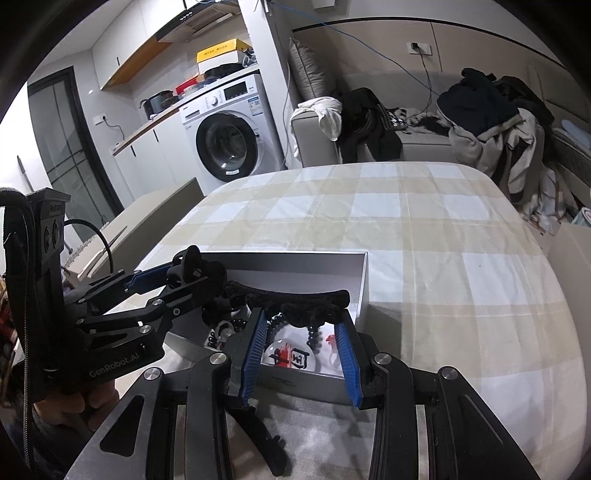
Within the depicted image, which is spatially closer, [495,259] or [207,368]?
[207,368]

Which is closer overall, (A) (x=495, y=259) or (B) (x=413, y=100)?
(A) (x=495, y=259)

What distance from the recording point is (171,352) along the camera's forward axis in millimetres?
207

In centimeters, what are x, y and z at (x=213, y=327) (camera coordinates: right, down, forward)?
(-8.6, 7.0, 20.4)

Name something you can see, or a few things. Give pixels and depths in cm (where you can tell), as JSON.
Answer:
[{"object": "open grey box", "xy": [364, 281], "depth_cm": 14.5}, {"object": "table", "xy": [406, 222], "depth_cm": 28.4}, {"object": "black bead bracelet", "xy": [314, 332]}, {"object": "long black hair clip", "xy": [296, 299], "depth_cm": 12.3}]

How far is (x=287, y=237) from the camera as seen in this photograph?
1.051ft

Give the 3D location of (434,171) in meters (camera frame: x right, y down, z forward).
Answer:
(0.270, -0.173, 0.385)

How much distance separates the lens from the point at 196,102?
1.069 meters

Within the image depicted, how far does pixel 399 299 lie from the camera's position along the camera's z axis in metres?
0.199

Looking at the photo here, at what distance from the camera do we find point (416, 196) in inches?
12.85

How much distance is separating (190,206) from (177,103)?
116.9 centimetres

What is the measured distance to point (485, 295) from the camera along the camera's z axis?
168 mm

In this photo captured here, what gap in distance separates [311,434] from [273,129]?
1.347 m

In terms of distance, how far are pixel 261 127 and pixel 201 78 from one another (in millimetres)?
920

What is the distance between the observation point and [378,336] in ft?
0.580

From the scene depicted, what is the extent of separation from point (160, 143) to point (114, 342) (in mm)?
1908

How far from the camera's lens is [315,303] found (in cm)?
12.0

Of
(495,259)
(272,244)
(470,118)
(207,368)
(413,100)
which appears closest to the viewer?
(207,368)
